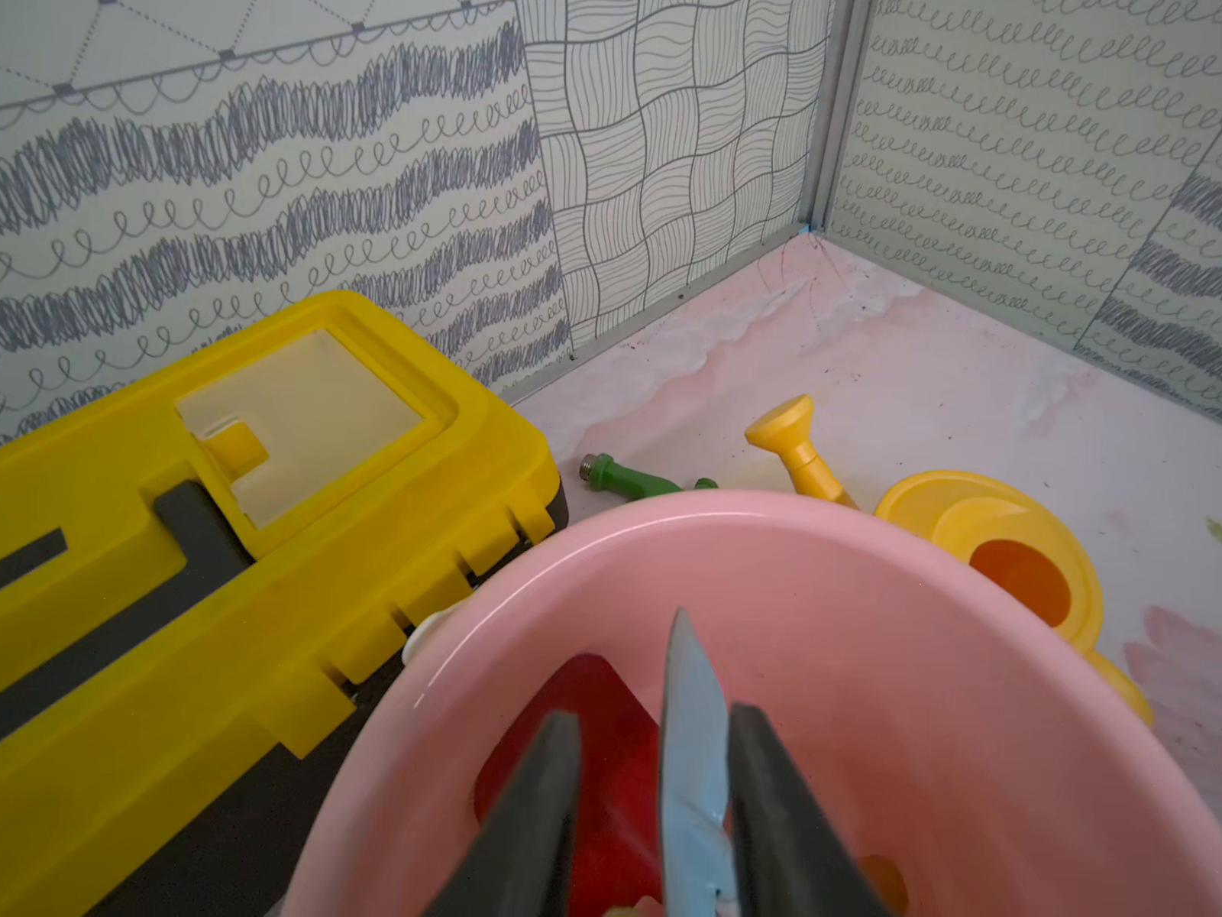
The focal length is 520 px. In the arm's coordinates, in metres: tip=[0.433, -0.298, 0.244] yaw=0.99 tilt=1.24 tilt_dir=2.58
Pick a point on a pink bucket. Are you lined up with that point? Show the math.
Pink bucket: pixel (975, 759)
Spot straight below the gripper: (685, 891)
Offset right in the picture: about 0.101 m
Offset up in the picture: about 0.019 m
Picture right, in the arm's axes = (cos(yaw), sin(yaw)) = (cos(0.99), sin(0.99)) = (0.549, 0.836)
Picture up, in the arm's axes = (-sin(yaw), cos(yaw)) = (-0.836, 0.549)
Move = offset right * picture right + offset up * picture up = 0.101 * (0.549, 0.836) + 0.019 * (-0.836, 0.549) = (0.040, 0.095) m
Goal = tip + move = (0.433, -0.298) + (0.040, 0.095) = (0.473, -0.203) m
Length of the move = sqrt(0.040^2 + 0.095^2) = 0.103 m
Lined up (within 0.02 m)? 0.103 >= 0.02, so no
